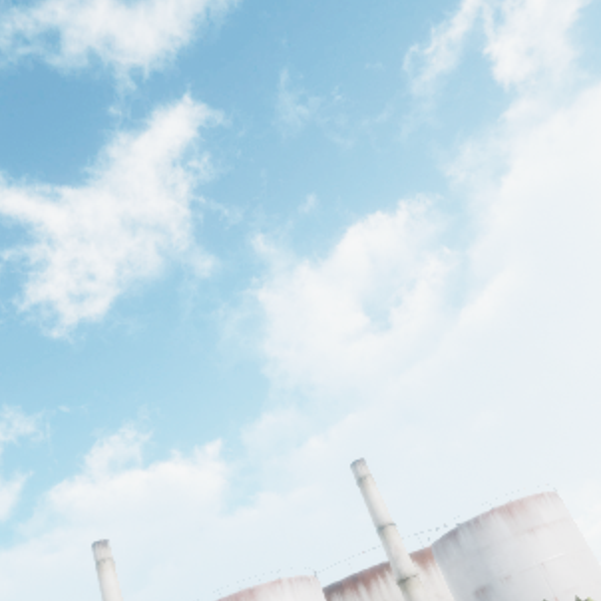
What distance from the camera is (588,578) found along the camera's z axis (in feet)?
168

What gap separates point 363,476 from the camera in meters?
55.9

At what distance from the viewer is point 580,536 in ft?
180

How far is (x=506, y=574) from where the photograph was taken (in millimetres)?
51684

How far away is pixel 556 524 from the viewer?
54.1m

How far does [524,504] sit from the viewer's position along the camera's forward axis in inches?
2153

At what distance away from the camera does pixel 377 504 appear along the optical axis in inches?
2136

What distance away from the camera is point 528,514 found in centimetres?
5411
